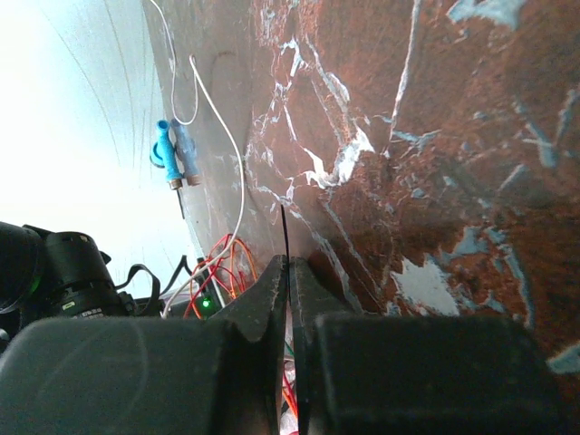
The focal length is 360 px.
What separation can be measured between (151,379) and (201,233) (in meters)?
0.504

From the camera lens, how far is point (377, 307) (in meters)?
0.103

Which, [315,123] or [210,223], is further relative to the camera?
[210,223]

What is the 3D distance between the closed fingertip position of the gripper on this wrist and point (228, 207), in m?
0.139

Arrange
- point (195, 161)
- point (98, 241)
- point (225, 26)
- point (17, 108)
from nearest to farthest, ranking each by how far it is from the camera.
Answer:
point (225, 26) → point (195, 161) → point (17, 108) → point (98, 241)

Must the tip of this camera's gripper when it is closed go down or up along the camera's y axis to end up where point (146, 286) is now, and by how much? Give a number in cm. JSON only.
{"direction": "down", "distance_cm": 14.4}

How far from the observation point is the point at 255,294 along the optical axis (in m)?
0.101

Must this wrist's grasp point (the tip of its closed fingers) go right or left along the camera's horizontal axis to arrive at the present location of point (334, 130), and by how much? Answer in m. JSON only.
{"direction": "right", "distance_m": 0.018}

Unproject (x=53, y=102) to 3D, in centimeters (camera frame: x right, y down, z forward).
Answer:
(-38.2, -18.8, 56.4)

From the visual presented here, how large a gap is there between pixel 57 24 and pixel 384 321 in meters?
0.655

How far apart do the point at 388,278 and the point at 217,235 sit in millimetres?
296

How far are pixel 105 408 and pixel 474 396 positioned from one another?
0.103 ft

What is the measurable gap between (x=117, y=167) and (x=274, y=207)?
1.979 feet

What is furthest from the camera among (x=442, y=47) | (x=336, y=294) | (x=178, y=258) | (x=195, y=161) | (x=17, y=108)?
(x=178, y=258)

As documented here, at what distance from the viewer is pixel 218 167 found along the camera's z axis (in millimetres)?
272

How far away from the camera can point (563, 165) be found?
0.156 ft

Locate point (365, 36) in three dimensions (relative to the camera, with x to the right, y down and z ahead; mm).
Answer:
(16, -41, 79)

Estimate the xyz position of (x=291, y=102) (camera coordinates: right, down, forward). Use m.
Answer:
(0.000, -0.041, 0.123)

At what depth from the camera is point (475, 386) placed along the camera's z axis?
0.030 metres

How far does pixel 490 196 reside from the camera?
0.059 m

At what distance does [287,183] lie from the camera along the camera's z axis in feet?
0.477

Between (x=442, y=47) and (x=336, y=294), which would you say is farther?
(x=336, y=294)

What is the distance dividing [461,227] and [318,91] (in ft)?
0.195

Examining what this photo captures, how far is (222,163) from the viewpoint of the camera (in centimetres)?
25.8

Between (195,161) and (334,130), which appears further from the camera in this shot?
(195,161)

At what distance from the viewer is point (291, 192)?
0.145 metres

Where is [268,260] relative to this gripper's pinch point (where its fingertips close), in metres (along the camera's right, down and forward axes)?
(-0.008, 0.005, 0.056)
